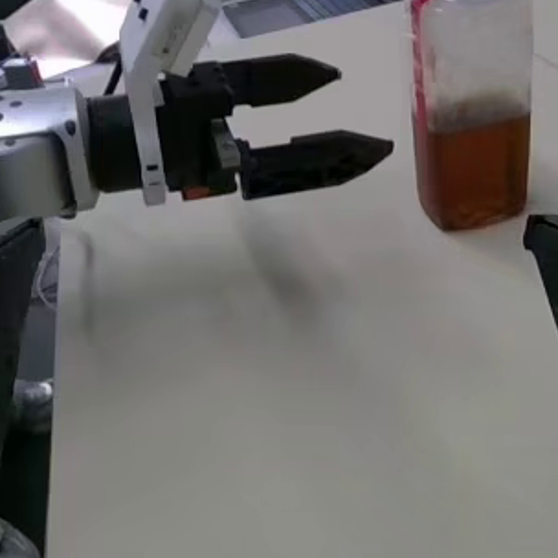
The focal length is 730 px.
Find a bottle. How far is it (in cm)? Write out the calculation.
Location: (472, 13)
Endpoints: (415, 78), (529, 78)
Size in the image = 529 - 415 = 114 px
Actual size: about 5.5 cm
Distance = focal length * actual size / size in the image = 730 * 5.5 / 114 = 35.2 cm
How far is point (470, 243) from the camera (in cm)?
39.4
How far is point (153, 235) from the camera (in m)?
0.46
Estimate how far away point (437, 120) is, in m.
0.37
